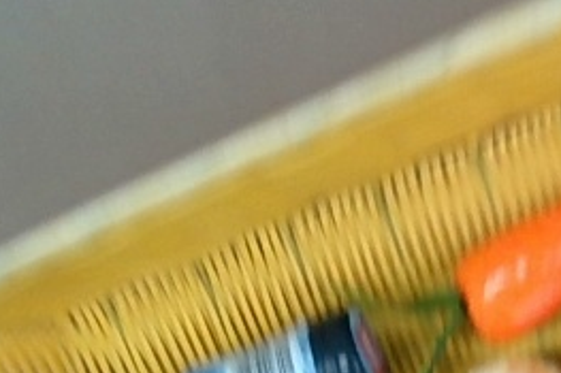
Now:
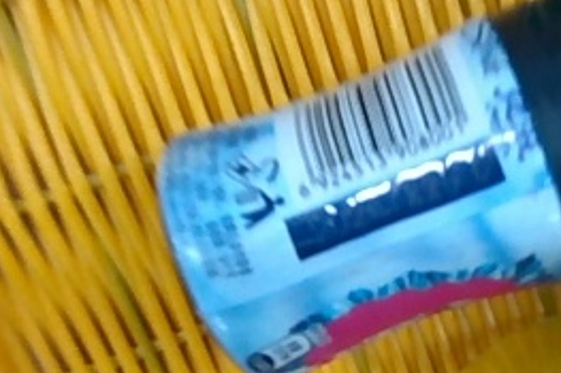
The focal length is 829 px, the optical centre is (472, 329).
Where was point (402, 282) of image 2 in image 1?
out of view
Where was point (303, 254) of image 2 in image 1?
out of view
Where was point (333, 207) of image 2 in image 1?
out of view
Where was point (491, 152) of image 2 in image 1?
out of view
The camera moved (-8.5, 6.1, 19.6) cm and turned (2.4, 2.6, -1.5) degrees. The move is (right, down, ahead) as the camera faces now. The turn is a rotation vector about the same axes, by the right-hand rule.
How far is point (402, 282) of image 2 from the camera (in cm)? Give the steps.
Match in image 1: out of view, so can't triangulate
Estimated depth ≈ 13.5 cm
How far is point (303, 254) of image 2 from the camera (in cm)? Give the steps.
Match in image 1: out of view, so can't triangulate
Estimated depth ≈ 13.1 cm
